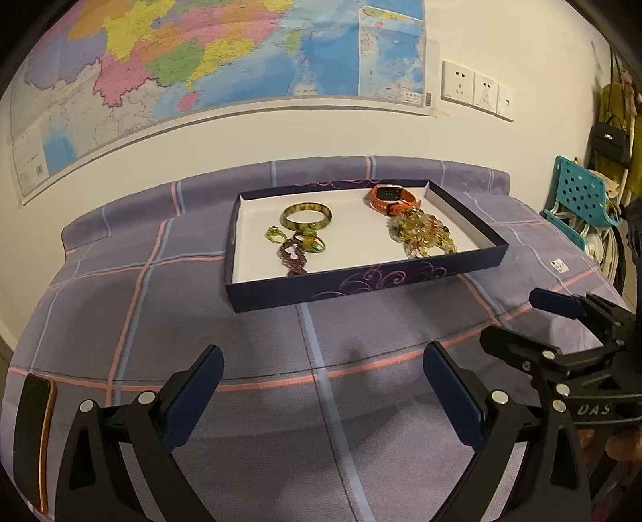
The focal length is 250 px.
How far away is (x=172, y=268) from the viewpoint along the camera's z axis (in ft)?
0.773

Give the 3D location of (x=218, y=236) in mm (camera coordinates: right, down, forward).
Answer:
(-129, -51, 283)

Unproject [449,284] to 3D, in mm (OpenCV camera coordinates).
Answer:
(126, 7, 220)

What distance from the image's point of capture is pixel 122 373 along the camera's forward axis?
141 millimetres

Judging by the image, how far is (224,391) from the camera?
0.471 feet

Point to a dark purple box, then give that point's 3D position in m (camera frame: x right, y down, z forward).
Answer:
(361,282), at (0.033, 0.004, 0.203)

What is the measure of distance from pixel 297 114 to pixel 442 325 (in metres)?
0.368

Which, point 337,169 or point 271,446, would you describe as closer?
point 271,446

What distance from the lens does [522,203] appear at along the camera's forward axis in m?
0.395

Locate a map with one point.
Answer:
(200,59)

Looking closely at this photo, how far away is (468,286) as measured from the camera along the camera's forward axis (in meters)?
0.216

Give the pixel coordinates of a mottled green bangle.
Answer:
(306, 217)

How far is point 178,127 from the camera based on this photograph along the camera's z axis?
0.295m

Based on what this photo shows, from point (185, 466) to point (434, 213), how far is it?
0.398 m

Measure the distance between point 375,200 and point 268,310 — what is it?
21.5 centimetres

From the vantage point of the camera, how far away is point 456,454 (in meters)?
0.106

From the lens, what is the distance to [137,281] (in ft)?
0.718

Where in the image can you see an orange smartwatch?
[391,196]

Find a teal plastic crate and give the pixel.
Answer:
[578, 200]

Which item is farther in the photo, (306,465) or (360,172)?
(360,172)

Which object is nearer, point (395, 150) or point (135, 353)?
point (135, 353)

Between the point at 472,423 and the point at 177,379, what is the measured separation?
103 millimetres
